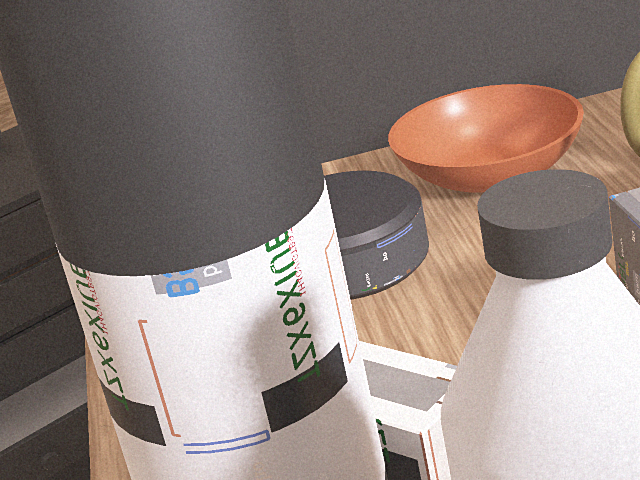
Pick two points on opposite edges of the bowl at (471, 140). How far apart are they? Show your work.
True size ≈ 10.7 cm
Opposite edges: (404, 164), (579, 103)
Size in the image = √((579 − 404)² + (164 − 103)²) = 185 px
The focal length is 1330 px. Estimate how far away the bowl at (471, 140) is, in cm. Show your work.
Depth = focal length × true size / size in the image = 1330 × 10.7 / 185 = 76.9 cm
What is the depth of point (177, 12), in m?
0.36
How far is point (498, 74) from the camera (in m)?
1.03
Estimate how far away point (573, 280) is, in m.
0.30
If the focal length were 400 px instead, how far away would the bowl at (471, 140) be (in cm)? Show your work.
Depth = focal length × true size / size in the image = 400 × 10.7 / 185 = 23.1 cm
